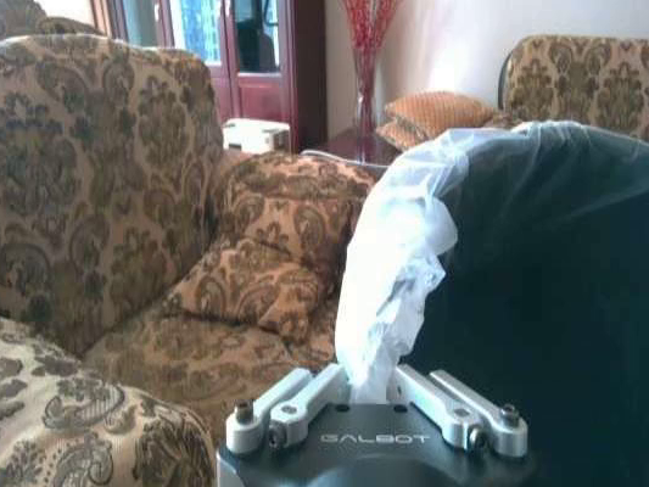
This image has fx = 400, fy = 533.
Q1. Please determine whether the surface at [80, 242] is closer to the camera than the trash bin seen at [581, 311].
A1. no

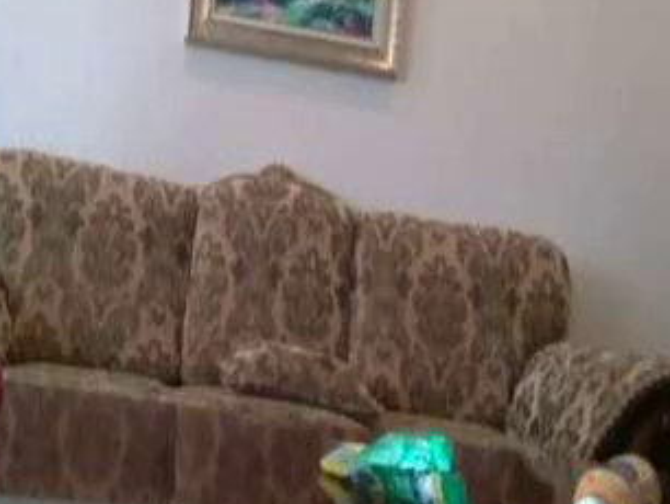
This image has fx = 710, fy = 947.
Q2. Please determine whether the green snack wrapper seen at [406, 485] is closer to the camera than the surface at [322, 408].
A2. yes

